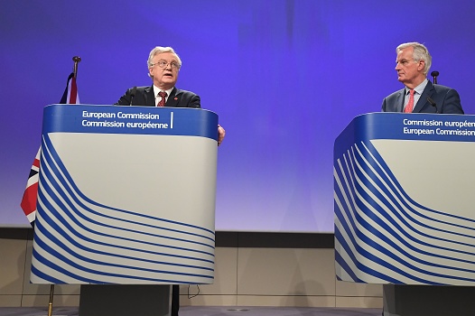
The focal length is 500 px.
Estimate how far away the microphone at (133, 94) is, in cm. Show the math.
Edges: (135, 86), (131, 105)
Physical size across the line of sight ≈ 9.7 cm
Size in the image = √((135 − 131)² + (105 − 86)²) = 19 px
Distance from the camera = focal length × physical size / size in the image = 500 × 9.7 / 19 = 255.3 cm
